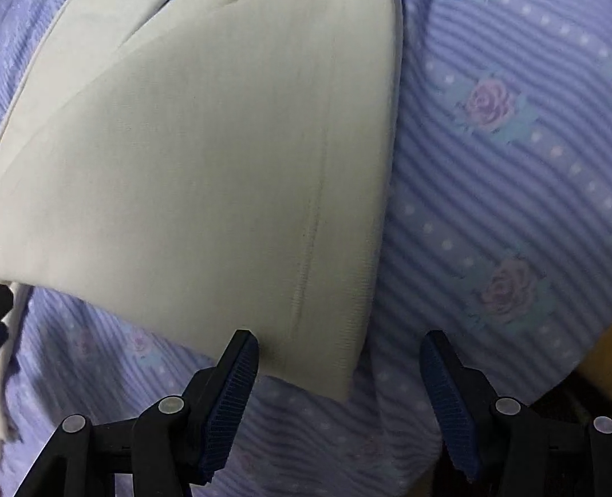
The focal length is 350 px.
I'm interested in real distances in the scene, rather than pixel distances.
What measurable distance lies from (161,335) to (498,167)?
152 millimetres

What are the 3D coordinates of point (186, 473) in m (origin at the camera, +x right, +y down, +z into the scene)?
(-0.028, 0.050, 0.064)

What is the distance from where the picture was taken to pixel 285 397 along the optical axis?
12.9 cm

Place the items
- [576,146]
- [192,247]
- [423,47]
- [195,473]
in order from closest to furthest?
[195,473]
[576,146]
[423,47]
[192,247]

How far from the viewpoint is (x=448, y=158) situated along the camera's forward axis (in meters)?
0.11

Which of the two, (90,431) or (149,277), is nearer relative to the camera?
(90,431)

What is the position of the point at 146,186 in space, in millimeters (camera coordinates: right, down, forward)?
(-72, -27, 145)

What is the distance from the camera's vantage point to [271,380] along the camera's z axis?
0.13 m

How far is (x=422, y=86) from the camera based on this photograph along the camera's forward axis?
0.359ft

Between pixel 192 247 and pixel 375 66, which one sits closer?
pixel 375 66

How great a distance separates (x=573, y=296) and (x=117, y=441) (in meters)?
0.14

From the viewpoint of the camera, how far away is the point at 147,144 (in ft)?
0.47

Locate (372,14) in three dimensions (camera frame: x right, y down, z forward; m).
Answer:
(0.023, -0.086, 0.107)

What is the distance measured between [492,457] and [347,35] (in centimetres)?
13.8

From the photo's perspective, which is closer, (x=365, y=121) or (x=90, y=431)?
(x=90, y=431)

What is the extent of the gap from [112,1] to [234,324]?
253 millimetres

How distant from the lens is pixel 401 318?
115 millimetres

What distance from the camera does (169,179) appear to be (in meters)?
0.14

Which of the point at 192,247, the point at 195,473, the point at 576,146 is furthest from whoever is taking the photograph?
the point at 192,247

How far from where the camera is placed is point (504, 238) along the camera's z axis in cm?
10.1

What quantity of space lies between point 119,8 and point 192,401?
0.25 meters

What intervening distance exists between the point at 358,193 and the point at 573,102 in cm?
8.5

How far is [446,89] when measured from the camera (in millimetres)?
106
